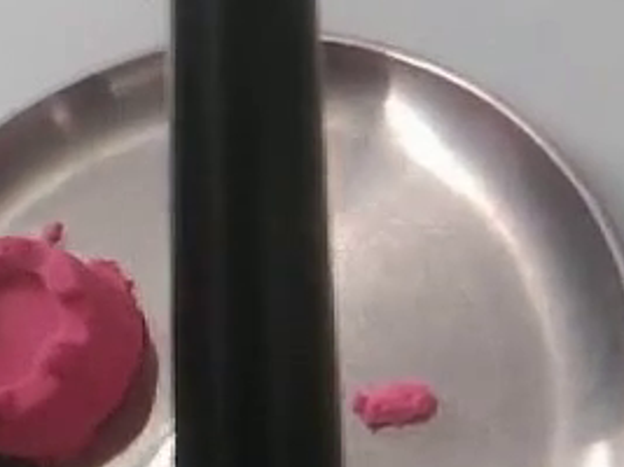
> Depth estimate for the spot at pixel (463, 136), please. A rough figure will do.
Roughly 35 centimetres
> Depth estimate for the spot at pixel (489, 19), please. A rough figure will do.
Roughly 38 centimetres
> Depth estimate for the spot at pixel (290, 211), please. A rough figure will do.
Roughly 11 centimetres
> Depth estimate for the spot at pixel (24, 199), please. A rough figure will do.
Roughly 39 centimetres
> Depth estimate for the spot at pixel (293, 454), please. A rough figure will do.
Roughly 10 centimetres
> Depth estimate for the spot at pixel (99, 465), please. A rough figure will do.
Roughly 33 centimetres
